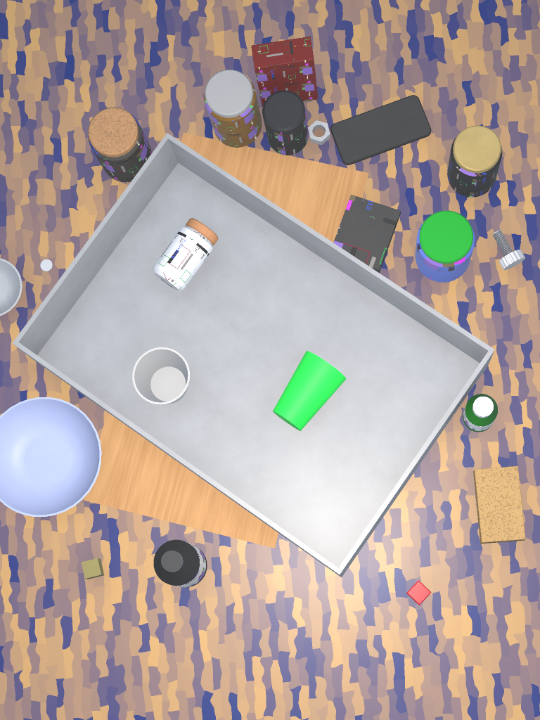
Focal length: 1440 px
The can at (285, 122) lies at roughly 2.20 m from the camera.
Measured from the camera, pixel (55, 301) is 2.21 m away.
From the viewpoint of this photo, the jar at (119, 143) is 2.20 m away.
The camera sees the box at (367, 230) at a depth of 2.26 m.
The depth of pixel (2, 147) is 2.36 m.
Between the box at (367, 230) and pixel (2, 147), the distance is 0.62 m.
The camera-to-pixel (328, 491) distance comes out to 2.21 m.
